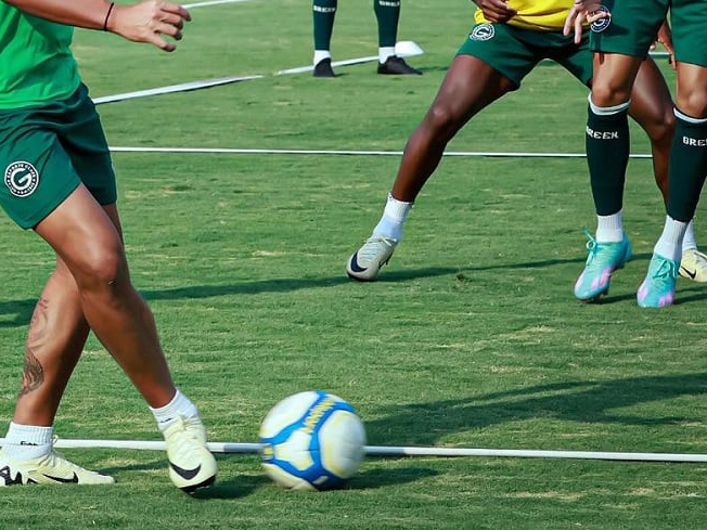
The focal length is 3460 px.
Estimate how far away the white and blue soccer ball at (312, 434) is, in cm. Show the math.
Edge pixels: (259, 440), (366, 440)
Actual size ~ 27.3 cm
Size in the image = 366 - 259 = 107 px
Distance from the camera = focal length * actual size / size in the image = 3460 * 27.3 / 107 = 882.8 cm
